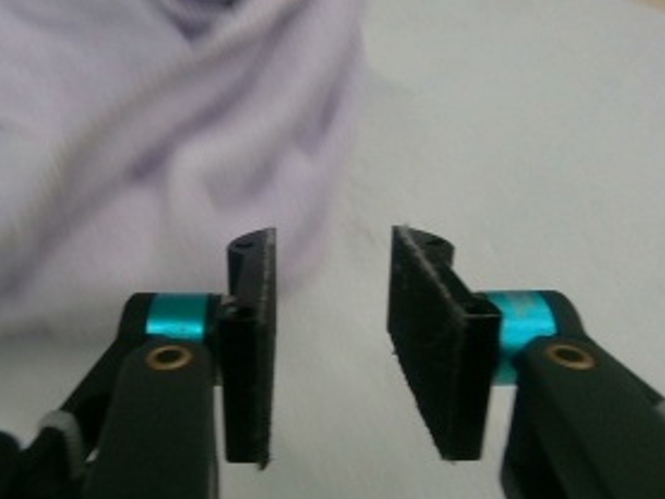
When the spot at [378, 5] and the spot at [447, 293] are compared by camera distance, the farther is the spot at [378, 5].
When the spot at [450, 75] and the spot at [438, 356] are compared by camera distance, the farther is the spot at [450, 75].
When the spot at [656, 301] and the spot at [186, 317] are compared by camera distance, the farther is the spot at [656, 301].
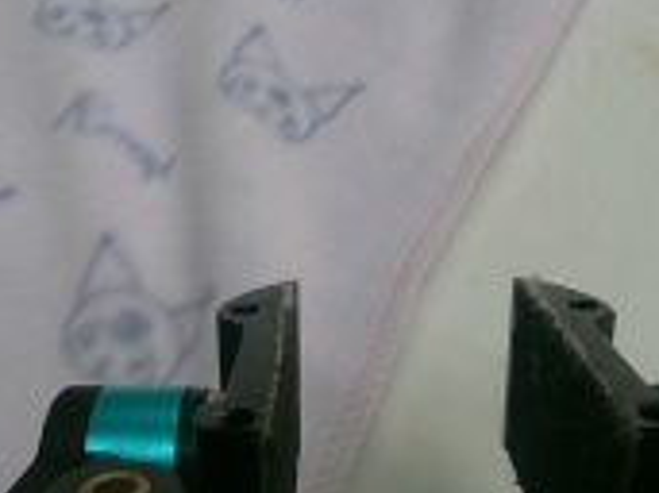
When the spot at [271, 464] and the spot at [537, 90] are compared by camera distance, the farther is the spot at [537, 90].
When the spot at [437, 36] and the spot at [5, 425] are compared by camera distance, the farther is the spot at [437, 36].
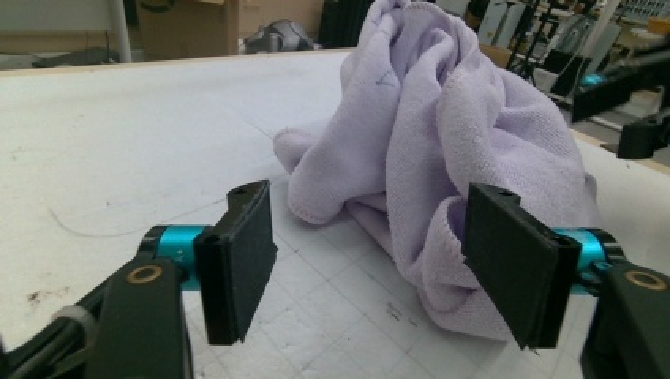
When the spot at [530, 15] and the spot at [282, 43] are compared by camera distance, the farther is the spot at [530, 15].
When the spot at [318, 37] and the spot at [100, 139] are compared by camera distance, the farther is the spot at [318, 37].
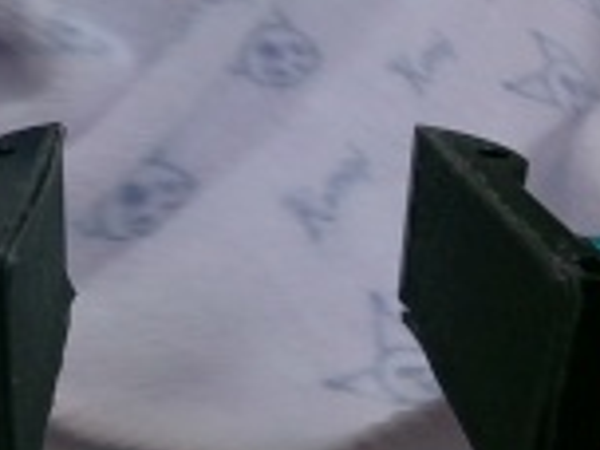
When the spot at [578, 301] and the spot at [92, 223] are compared by camera distance, the farther is the spot at [92, 223].
When the spot at [1, 84] and the spot at [566, 396] are compared by camera distance, the farther is the spot at [1, 84].
